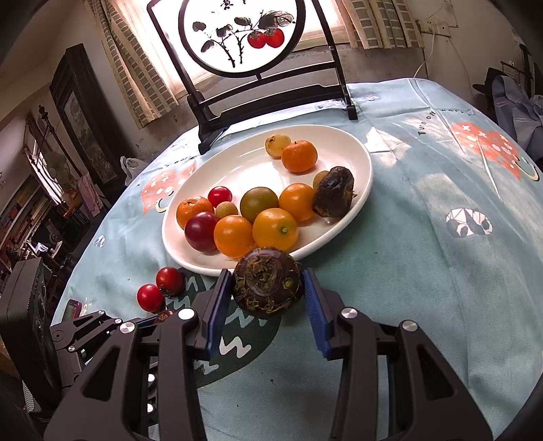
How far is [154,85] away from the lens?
2.876ft

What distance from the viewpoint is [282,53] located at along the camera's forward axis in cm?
31.4

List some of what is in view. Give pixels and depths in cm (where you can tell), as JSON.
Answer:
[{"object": "light blue patterned cloth", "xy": [424, 271], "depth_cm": 12.3}, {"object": "black framed round screen", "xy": [243, 37]}, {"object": "white oval plate", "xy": [356, 153], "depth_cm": 21.3}]

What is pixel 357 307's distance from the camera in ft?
0.42

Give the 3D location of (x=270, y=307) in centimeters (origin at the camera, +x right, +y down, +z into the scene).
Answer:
(0.1, 4.7, 10.8)

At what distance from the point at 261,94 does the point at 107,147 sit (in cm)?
117.0

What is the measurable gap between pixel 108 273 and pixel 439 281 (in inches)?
16.86

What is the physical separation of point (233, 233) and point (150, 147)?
61.23 inches

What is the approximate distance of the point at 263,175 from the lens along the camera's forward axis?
0.920 ft

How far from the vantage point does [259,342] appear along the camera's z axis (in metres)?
0.14

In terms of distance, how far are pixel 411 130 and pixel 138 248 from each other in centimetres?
45.6

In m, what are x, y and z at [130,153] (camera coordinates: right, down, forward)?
(-1.122, -0.548, 1.361)

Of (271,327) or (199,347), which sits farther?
(271,327)

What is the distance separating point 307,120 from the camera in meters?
0.38

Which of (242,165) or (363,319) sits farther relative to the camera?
(242,165)

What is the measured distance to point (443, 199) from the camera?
0.459 ft

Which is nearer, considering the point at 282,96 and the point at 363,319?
the point at 363,319

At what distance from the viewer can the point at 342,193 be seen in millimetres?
152
